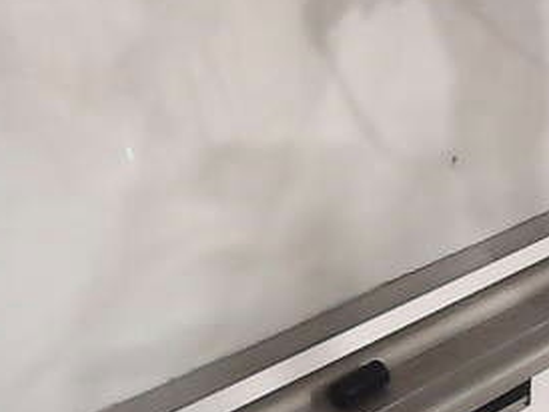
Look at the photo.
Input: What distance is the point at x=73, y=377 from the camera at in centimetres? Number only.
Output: 40.9
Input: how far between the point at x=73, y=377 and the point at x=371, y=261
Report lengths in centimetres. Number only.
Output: 17.0
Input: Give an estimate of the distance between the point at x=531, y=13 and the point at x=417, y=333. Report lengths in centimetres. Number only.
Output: 18.5
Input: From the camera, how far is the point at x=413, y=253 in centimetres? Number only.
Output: 50.3
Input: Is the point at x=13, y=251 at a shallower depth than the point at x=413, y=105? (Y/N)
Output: Y.
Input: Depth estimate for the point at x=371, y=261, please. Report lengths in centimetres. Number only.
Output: 48.7
